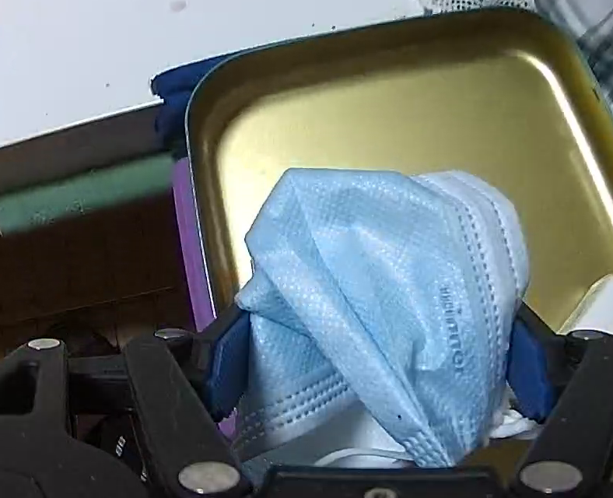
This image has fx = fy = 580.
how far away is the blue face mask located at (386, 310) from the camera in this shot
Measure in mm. 121 mm
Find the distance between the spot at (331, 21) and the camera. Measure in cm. 33.0 cm
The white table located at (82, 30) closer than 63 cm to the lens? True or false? true
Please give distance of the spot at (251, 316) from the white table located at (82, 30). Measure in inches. 11.6 in
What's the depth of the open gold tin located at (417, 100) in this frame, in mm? 290 mm
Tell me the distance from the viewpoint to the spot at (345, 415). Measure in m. 0.118 m
